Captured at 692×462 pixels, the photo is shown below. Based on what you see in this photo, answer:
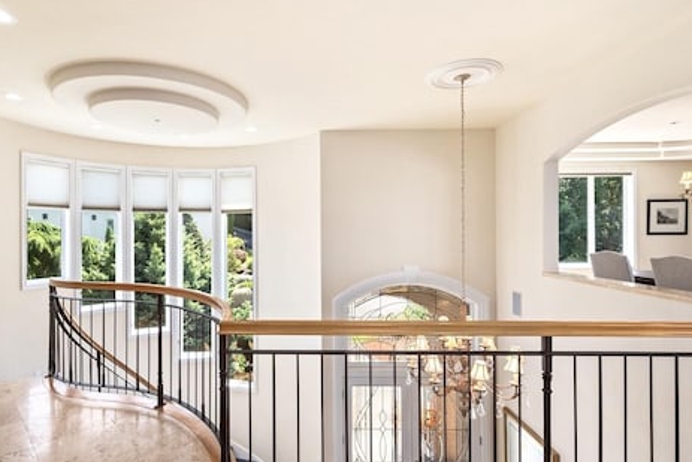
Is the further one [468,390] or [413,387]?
[413,387]

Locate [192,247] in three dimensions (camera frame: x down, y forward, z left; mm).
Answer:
(265, 6285, 2486)

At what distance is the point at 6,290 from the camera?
4510 millimetres

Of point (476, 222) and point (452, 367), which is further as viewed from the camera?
point (476, 222)

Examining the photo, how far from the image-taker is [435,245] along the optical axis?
5549 millimetres

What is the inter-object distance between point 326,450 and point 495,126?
4.71 meters

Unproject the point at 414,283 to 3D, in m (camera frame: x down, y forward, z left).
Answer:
(0.70, 5.52, -0.88)

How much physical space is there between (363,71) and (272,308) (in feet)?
12.7

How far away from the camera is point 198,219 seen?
634cm

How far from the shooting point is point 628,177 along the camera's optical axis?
8.01m

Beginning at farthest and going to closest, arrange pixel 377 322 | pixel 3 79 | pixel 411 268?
1. pixel 411 268
2. pixel 3 79
3. pixel 377 322

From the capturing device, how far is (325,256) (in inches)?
212

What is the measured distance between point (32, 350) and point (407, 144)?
217 inches

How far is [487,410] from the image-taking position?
5.34 metres

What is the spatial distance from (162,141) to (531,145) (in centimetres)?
485

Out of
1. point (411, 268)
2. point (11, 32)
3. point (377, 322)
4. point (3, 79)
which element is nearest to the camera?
point (377, 322)

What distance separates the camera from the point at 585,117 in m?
3.80

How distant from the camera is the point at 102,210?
5.61 metres

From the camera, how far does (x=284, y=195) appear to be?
606 cm

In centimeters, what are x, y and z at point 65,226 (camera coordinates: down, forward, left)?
(-6, 525, 390)

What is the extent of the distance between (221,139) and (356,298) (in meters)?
2.94

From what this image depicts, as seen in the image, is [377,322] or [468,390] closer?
[377,322]

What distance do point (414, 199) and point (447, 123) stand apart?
3.38 feet
